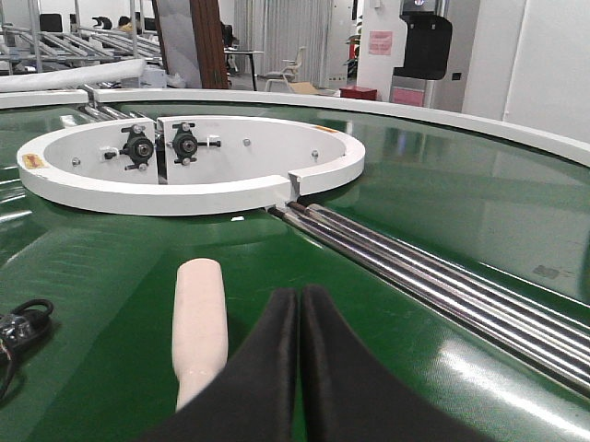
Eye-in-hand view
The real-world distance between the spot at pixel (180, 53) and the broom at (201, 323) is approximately 2.15 m.
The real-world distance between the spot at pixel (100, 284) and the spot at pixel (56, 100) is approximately 1.16 m.
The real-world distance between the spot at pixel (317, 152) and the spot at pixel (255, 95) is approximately 0.75 m.
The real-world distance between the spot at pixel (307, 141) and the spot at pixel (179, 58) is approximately 1.43 m.
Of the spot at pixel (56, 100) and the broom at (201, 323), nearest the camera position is the broom at (201, 323).
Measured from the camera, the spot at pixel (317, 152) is 1.10 m away.
